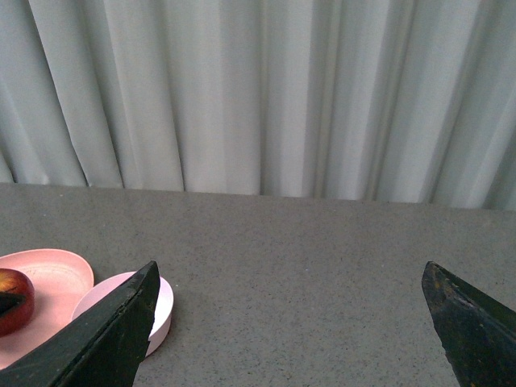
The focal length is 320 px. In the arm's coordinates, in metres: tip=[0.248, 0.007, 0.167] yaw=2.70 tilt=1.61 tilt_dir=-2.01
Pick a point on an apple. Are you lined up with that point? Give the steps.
Apple: at (17, 288)
Going straight down, the gripper lands: below the image
Gap right in the image ≈ -0.319 m
Gap up in the image ≈ 0.221 m
Image right, in the arm's axes = (cos(yaw), sin(yaw)) = (cos(2.70), sin(2.70)) = (-0.904, 0.427)
Image up, in the arm's axes = (-sin(yaw), cos(yaw)) = (-0.427, -0.904)
Move = gap right × image right + gap up × image up = -0.319 × (-0.904, 0.427) + 0.221 × (-0.427, -0.904) = (0.194, -0.336) m
New position = tip + move = (0.248, 0.007) + (0.194, -0.336) = (0.442, -0.329) m
Distance to move = √(0.194² + (-0.336)²) = 0.388 m
Lined up (within 0.02 m)? 0.388 ≥ 0.02, so no
